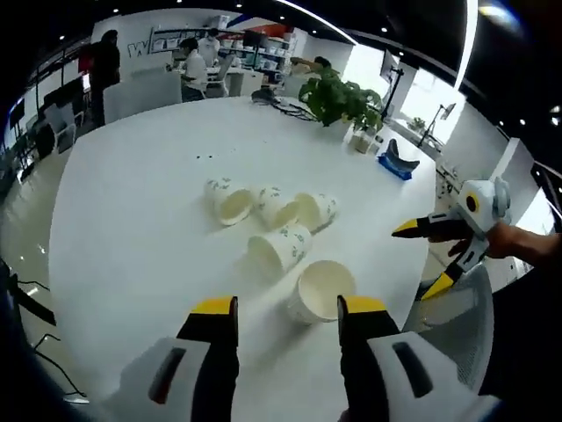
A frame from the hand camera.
Next: the potted plant at <341, 99> or point <188, 274>, which is closer to the camera? Answer: point <188, 274>
What's the z-distance of the round white table at <132, 220> from the camera (millimeters)? Answer: ~273 millimeters
Is point <286, 347> nearer to the point the photo was taken from than point <403, 252>? Return a boolean. Answer: true
